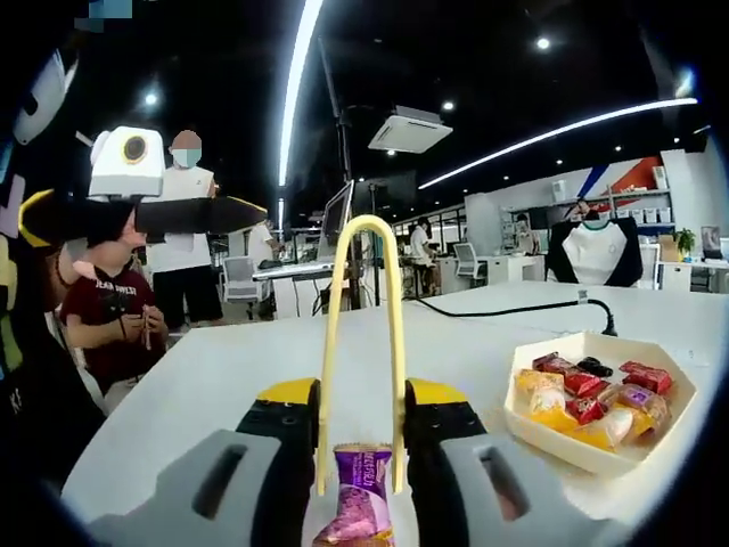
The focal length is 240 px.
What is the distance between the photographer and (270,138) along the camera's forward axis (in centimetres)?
316.9

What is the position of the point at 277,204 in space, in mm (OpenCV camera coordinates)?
(-1983, -1597, 5251)

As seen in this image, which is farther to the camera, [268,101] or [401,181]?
[268,101]

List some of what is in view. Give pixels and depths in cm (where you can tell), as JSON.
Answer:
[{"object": "purple-wrapped candy", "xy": [362, 501]}, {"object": "power strip", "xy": [547, 305], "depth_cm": 29.8}]

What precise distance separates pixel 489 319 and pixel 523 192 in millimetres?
5560

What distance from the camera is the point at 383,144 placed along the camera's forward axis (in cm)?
310.9

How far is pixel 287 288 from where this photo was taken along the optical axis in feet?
6.16

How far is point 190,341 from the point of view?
0.37 m

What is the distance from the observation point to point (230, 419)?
163mm

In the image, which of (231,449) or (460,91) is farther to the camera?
(460,91)

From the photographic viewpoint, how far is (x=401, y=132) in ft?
9.09

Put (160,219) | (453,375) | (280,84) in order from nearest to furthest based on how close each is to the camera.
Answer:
1. (160,219)
2. (453,375)
3. (280,84)

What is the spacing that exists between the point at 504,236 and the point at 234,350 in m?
5.87

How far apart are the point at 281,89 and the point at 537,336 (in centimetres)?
314.0

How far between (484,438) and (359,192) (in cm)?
216.7

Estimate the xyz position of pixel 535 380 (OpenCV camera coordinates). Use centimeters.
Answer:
(14.2, 8.8, 14.2)

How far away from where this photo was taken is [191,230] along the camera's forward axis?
14.4 centimetres

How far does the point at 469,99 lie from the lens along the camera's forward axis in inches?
92.19
